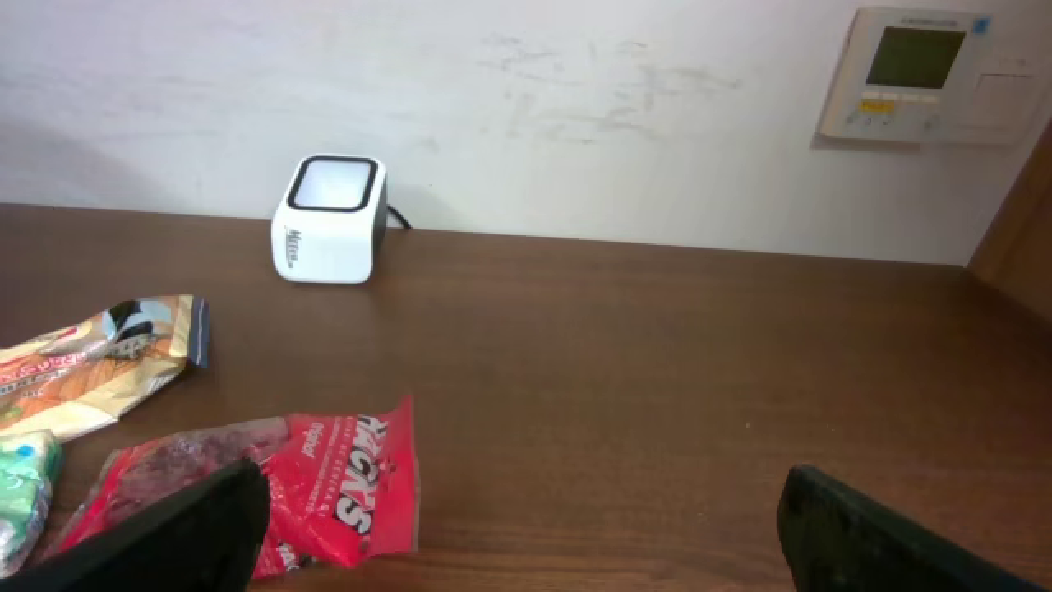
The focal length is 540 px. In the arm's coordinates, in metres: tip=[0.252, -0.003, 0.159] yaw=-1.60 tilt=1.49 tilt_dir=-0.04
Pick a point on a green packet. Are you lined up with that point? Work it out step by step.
Green packet: at (30, 451)
Spot straight below the gripper: below the picture
Error right in the picture ~ -0.243 m
Error up in the picture ~ 0.130 m
Picture right, in the arm's axes = (cos(yaw), sin(yaw)) = (cos(-1.60), sin(-1.60)) = (-0.029, -1.000)
Picture up, in the arm's axes = (-sin(yaw), cos(yaw)) = (1.000, -0.029)
Move = error right * picture right + error up * picture up = -0.243 * (-0.029, -1.000) + 0.130 * (1.000, -0.029) = (0.137, 0.239) m
Goal = tip + move = (0.252, -0.003) + (0.137, 0.239) = (0.389, 0.236) m
Length of the move = sqrt(0.137**2 + 0.239**2) = 0.275 m
Lined up (within 0.02 m)? 0.275 >= 0.02, so no
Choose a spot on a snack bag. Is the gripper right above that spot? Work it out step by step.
Snack bag: at (83, 372)
Spot straight below the gripper: below the picture
Error right in the picture ~ -0.264 m
Error up in the picture ~ 0.194 m
Picture right, in the arm's axes = (cos(yaw), sin(yaw)) = (cos(-1.60), sin(-1.60)) = (-0.029, -1.000)
Picture up, in the arm's axes = (-sin(yaw), cos(yaw)) = (1.000, -0.029)
Move = error right * picture right + error up * picture up = -0.264 * (-0.029, -1.000) + 0.194 * (1.000, -0.029) = (0.202, 0.258) m
Goal = tip + move = (0.252, -0.003) + (0.202, 0.258) = (0.454, 0.255) m
Length of the move = sqrt(0.202**2 + 0.258**2) = 0.328 m
Lined up (within 0.02 m)? 0.328 >= 0.02, so no
